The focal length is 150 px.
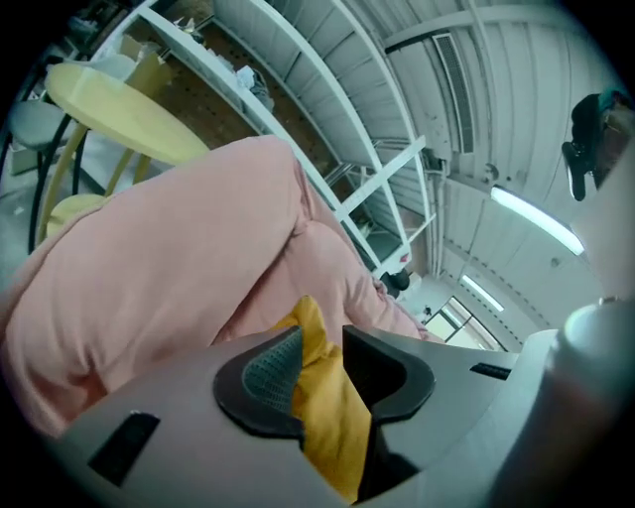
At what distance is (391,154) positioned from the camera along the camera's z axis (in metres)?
1.295

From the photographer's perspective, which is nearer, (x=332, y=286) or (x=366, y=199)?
(x=332, y=286)

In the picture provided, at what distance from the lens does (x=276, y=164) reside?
0.158 metres

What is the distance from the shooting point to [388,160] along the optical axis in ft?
4.654

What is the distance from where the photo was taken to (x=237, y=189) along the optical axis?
120 mm

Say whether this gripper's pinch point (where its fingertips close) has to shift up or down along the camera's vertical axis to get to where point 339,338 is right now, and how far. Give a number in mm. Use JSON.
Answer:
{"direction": "down", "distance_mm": 62}

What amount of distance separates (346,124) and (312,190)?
961 millimetres

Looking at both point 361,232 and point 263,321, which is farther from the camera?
point 361,232

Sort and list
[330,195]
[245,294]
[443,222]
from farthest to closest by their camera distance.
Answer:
1. [443,222]
2. [330,195]
3. [245,294]

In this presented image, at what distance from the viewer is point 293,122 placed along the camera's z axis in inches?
41.73

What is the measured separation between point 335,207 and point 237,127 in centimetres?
107.8

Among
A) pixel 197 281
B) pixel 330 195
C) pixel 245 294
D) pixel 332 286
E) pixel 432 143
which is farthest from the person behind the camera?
pixel 432 143

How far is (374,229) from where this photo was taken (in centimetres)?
203.8

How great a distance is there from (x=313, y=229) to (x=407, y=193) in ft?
6.130

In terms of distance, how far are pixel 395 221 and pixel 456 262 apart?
10.076 ft

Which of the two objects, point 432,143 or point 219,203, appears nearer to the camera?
point 219,203

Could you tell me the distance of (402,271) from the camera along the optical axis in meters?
1.356

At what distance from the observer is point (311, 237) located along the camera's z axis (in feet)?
0.646

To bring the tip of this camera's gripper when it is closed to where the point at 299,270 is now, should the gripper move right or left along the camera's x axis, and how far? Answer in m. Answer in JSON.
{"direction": "left", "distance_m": 0.034}

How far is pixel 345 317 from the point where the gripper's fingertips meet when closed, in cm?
9.7

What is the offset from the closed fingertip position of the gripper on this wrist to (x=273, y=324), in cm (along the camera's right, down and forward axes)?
(-6.5, 3.3, 5.8)

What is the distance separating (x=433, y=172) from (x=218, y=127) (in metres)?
2.505

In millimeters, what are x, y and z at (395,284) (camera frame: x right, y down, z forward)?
(760, 314, 1420)

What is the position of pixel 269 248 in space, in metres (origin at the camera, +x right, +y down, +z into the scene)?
(-0.058, -0.006, 0.164)

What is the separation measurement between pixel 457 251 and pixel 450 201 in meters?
1.325

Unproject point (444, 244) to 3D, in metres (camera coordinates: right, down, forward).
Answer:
(2.946, -0.213, 2.998)

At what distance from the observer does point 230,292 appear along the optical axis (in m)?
0.134
